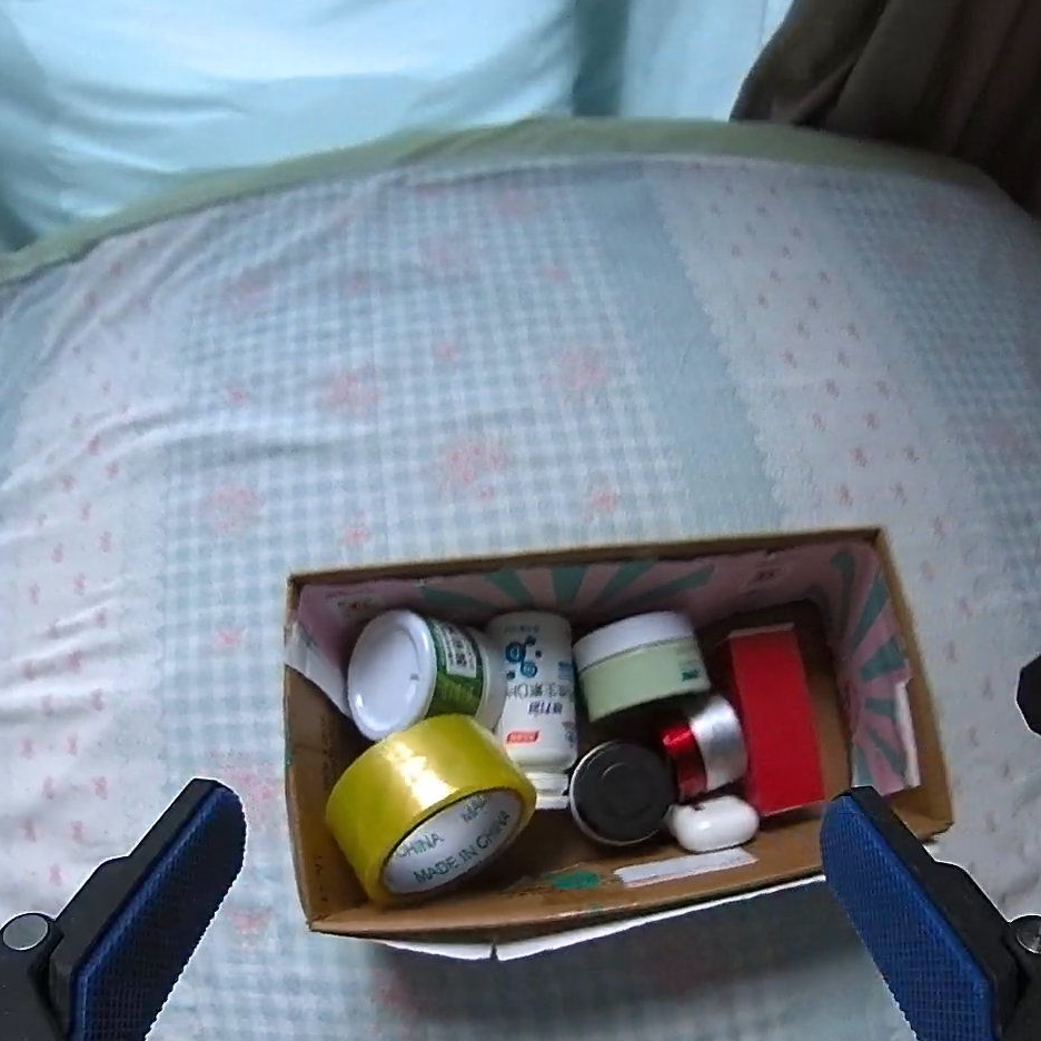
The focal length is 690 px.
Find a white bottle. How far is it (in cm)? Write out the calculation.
Location: (535, 692)
Endpoints: (503, 705), (575, 699)
Span in pixels = sqrt((575 - 503)^2 + (705 - 699)^2) = 72 px
Physical span ≈ 4.1 cm
Depth = focal length * physical span / span in pixels = 690 * 4.1 / 72 = 39.3 cm
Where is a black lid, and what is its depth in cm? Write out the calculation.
Location: (622, 792)
Endpoints: (567, 793), (675, 793)
Span in pixels = 675 - 567 = 108 px
Physical span ≈ 6.0 cm
Depth = focal length * physical span / span in pixels = 690 * 6.0 / 108 = 38.3 cm
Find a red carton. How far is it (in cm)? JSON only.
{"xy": [774, 719], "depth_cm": 37.5}
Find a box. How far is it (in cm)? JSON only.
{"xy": [925, 770], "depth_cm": 31.3}
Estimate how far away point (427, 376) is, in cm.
49.9
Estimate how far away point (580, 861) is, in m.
0.382
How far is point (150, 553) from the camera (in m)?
0.452
